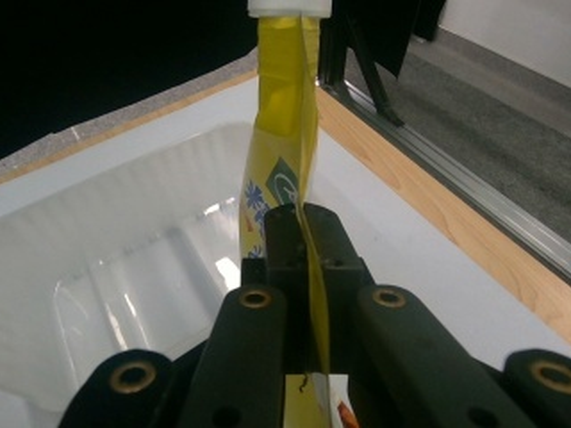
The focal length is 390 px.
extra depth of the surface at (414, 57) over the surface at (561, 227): 517 mm
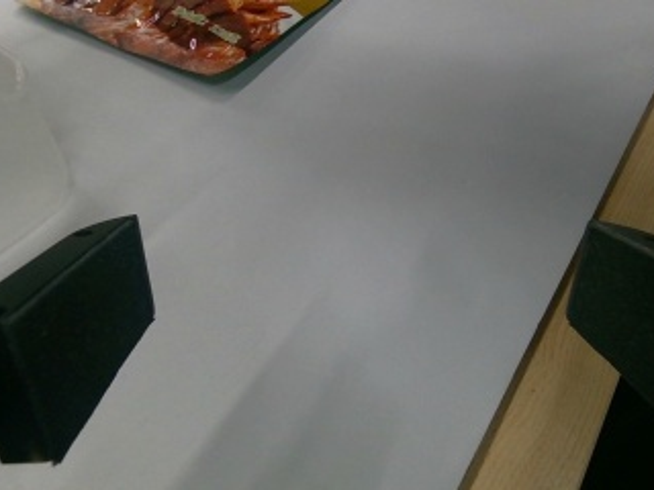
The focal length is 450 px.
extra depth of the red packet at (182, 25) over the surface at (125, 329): 155 mm
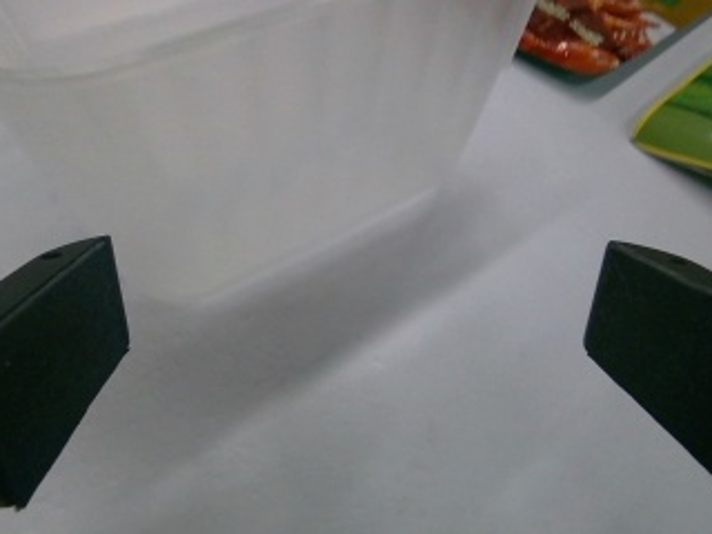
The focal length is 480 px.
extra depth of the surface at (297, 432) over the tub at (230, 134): 30 mm
